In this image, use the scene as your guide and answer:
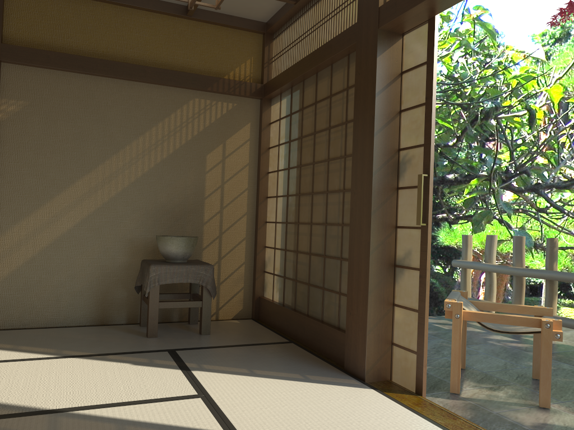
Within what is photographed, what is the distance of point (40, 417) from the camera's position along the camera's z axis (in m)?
2.36

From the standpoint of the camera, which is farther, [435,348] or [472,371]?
[435,348]

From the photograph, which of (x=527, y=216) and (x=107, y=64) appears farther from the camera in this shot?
(x=527, y=216)

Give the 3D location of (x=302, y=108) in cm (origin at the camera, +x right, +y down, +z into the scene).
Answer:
(14, -93, 433)

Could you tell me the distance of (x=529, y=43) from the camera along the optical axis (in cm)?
820

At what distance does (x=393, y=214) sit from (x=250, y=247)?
2152 mm

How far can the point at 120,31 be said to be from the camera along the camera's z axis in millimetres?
4534

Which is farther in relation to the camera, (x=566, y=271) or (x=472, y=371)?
(x=566, y=271)

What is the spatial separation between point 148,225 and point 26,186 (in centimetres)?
107

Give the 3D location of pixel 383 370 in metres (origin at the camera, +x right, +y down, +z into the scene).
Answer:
(0.61, 0.99, 3.16)

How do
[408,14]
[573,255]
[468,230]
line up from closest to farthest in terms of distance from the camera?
[408,14] → [573,255] → [468,230]

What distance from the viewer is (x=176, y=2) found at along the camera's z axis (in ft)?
15.2

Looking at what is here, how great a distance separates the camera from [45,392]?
270cm

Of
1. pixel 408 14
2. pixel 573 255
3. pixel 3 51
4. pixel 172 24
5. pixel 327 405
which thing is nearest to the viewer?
pixel 327 405

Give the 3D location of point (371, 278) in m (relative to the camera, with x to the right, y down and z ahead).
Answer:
(0.53, 0.40, 3.12)

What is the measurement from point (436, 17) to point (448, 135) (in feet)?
20.6

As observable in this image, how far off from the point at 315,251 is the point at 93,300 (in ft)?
6.77

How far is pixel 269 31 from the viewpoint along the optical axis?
16.4 feet

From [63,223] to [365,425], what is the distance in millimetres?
3178

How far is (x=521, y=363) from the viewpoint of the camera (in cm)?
409

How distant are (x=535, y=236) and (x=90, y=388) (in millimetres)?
7385

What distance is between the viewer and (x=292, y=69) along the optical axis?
4.36m

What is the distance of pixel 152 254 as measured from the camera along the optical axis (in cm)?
465
